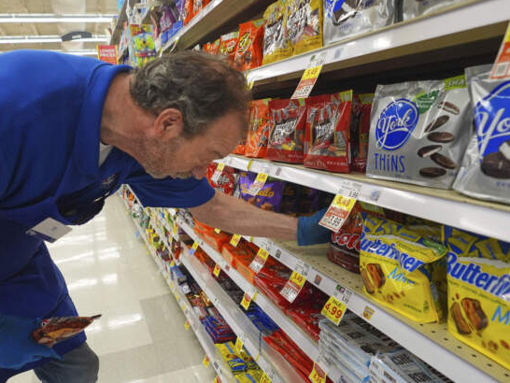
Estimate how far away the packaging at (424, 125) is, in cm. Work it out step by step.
Edges: (422, 80), (422, 186)
Real size ≈ 18.3 cm
Size in the image = 186 - 80 = 106 px
Focal length ≈ 410 px
Depth = focal length × real size / size in the image = 410 × 18.3 / 106 = 70.8 cm
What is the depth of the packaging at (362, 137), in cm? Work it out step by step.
Edges: (363, 93), (357, 172)
Real size ≈ 18.5 cm
Size in the image = √((363 - 357)² + (172 - 93)²) = 79 px
Depth = focal length × real size / size in the image = 410 × 18.5 / 79 = 96.0 cm
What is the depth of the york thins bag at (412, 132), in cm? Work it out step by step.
Edges: (418, 80), (419, 185)
Real size ≈ 18.1 cm
Size in the image = √((419 - 418)² + (185 - 80)²) = 105 px
Depth = focal length × real size / size in the image = 410 × 18.1 / 105 = 70.7 cm
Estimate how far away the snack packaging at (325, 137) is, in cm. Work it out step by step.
Edges: (329, 94), (327, 171)
Real size ≈ 17.8 cm
Size in the image = √((329 - 327)² + (171 - 94)²) = 77 px
Depth = focal length × real size / size in the image = 410 × 17.8 / 77 = 94.8 cm
